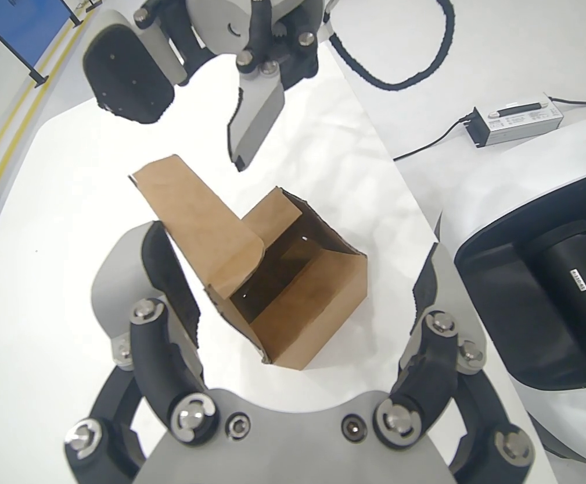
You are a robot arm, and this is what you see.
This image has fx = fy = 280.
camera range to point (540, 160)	0.506 metres.
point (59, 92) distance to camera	2.311 metres.
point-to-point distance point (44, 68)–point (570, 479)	4.403 metres.
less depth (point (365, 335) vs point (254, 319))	Point (254, 319).
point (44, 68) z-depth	2.615 metres.
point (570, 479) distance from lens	0.513 metres.
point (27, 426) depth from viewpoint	0.252 metres.
